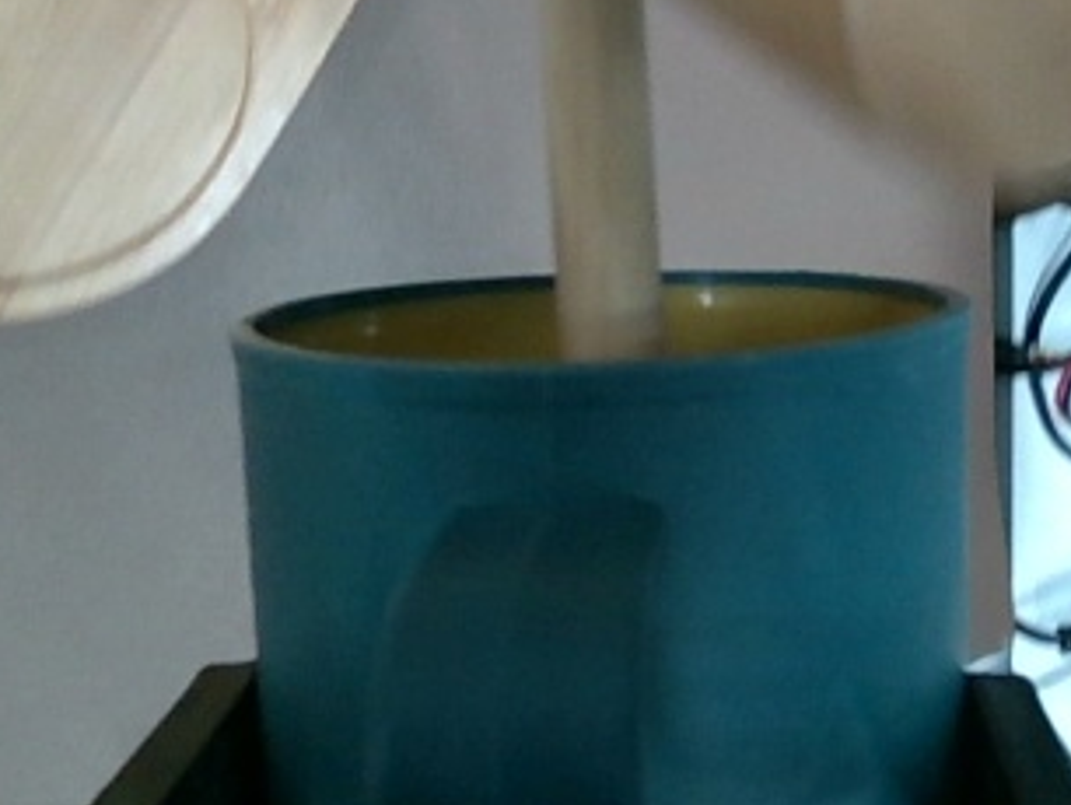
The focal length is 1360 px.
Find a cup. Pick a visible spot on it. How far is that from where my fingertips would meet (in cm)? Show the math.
Where the fingertips would meet: at (615, 765), depth ≈ 16.4 cm
Cup: at (607, 631), depth ≈ 9.8 cm
Forward = object depth - fingertip depth = 9.8 - 16.4 = -6.6 cm
Right of the fingertips ≈ 0.4 cm
Down from the fingertips ≈ -3.5 cm
Straight-line distance = sqrt(forward^2 + right^2 + down^2) = sqrt((-6.6)^2 + 0.4^2 + (-3.5)^2) = 7.5 cm
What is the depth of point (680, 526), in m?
0.109
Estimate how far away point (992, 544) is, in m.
0.555
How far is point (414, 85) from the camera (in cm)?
36.2
